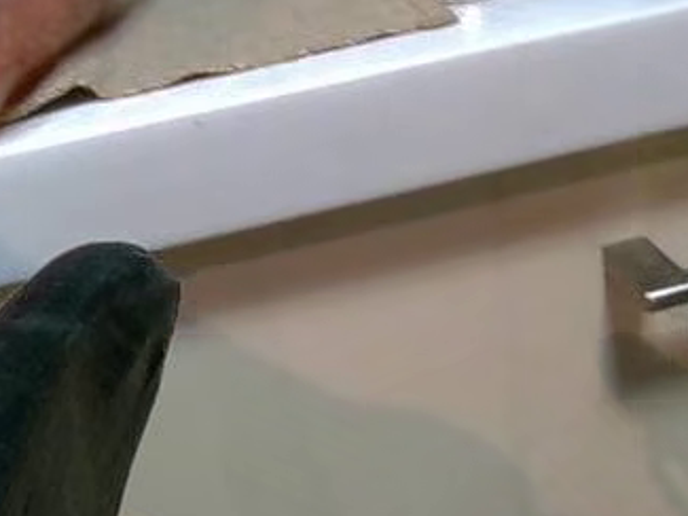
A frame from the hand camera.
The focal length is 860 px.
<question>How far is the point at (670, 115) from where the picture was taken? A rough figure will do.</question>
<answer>I'd say 24 cm.</answer>
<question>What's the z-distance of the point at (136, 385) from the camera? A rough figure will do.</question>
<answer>Roughly 9 cm from the viewpoint.</answer>
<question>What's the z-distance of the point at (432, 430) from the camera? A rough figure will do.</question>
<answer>About 29 cm.</answer>
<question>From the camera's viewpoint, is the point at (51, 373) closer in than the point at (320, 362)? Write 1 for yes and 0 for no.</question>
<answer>1</answer>
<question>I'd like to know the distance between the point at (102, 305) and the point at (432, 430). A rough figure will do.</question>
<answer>Somewhere around 23 cm.</answer>
